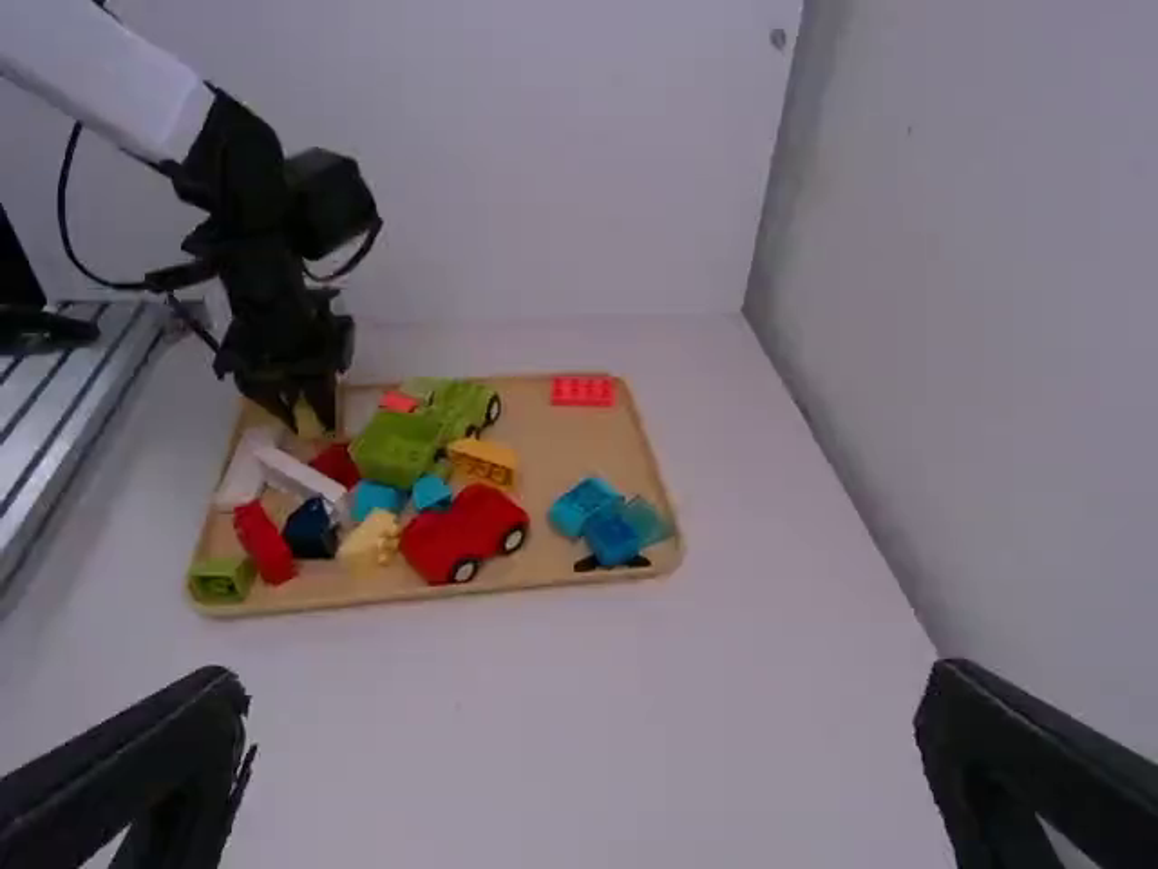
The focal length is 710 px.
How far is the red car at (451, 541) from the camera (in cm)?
55.2
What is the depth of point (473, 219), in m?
0.76
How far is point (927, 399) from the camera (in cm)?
56.2
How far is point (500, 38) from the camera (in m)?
0.66
